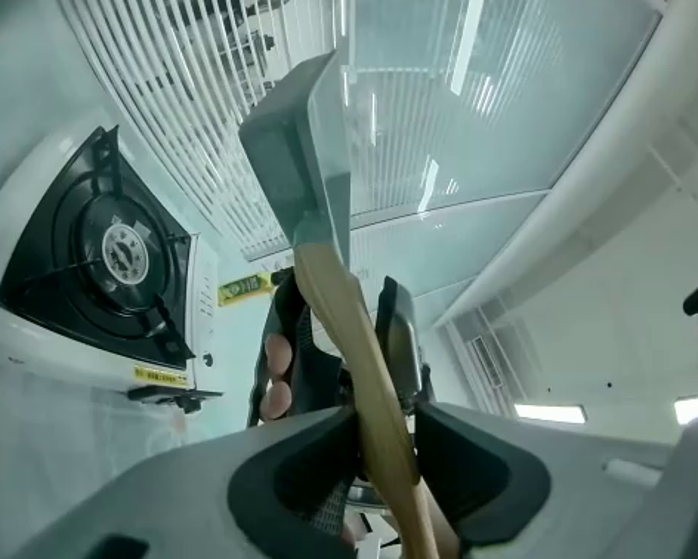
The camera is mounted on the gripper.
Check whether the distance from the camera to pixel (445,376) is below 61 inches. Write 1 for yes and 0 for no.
0

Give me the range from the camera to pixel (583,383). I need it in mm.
1454 millimetres

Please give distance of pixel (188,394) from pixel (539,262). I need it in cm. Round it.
280 centimetres

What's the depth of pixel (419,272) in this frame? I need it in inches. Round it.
54 inches

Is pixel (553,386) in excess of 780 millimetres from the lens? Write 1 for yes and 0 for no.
1

